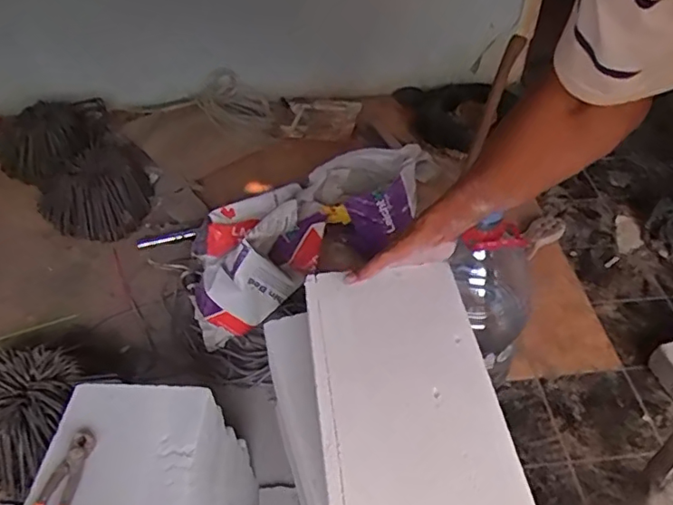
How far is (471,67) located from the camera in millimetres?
2107

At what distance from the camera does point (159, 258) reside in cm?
153.2

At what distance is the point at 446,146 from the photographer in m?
1.878

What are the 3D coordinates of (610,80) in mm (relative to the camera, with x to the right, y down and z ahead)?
(192, -120, 401)

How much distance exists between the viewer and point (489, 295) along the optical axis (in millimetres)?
996

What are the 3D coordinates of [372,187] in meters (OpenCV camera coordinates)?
(0.102, -0.182, 1.593)

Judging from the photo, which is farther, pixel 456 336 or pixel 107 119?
pixel 107 119

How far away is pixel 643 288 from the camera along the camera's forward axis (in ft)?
4.695

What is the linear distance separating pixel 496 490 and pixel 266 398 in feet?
2.377

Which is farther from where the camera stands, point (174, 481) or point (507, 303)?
point (507, 303)

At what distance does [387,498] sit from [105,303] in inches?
43.21

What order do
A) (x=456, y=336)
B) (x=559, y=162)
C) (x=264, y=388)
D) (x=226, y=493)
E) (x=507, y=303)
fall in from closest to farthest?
(x=559, y=162) → (x=456, y=336) → (x=226, y=493) → (x=507, y=303) → (x=264, y=388)

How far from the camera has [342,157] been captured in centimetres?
157.8

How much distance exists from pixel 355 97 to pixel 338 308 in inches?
64.47

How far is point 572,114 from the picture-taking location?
1.592ft

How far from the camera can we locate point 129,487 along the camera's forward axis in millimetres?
705

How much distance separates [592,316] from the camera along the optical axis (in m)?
1.365

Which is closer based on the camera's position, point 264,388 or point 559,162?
point 559,162

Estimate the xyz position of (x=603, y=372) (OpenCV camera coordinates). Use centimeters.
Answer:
(60.1, 26.9, 124.9)

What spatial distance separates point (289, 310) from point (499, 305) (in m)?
0.511

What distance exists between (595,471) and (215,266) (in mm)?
903

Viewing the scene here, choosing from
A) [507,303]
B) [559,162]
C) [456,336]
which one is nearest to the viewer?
[559,162]

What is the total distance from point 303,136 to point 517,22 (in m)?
0.855
